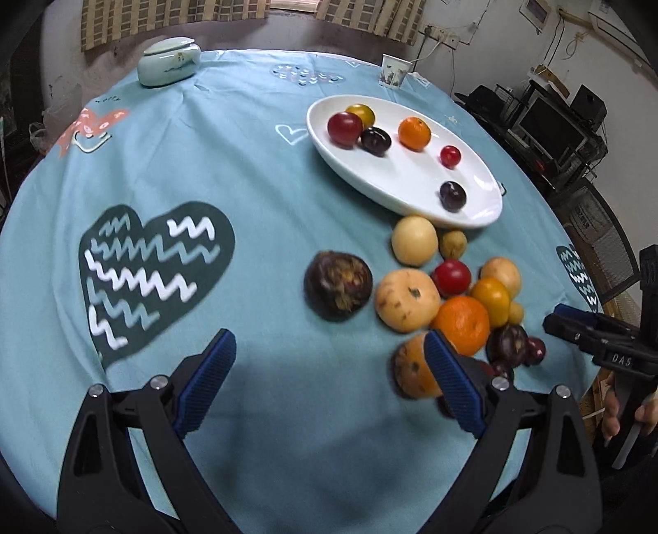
### In this picture, how far from the camera is the tabletop at [247, 173] in metres?
0.22 metres.

### Now find how far the white plate at [395, 181] is from the tabletop at [247, 173]. (Unit: metres)
0.15 metres.

### Quick one: depth of the paper cup at [395, 71] in metres?
0.45 metres.

### Give the depth of the white plate at [395, 181] relative to the camera. (Unit: metres)
0.25 metres.

### closer one? the point at [483, 359] / the point at [125, 161]
The point at [483, 359].

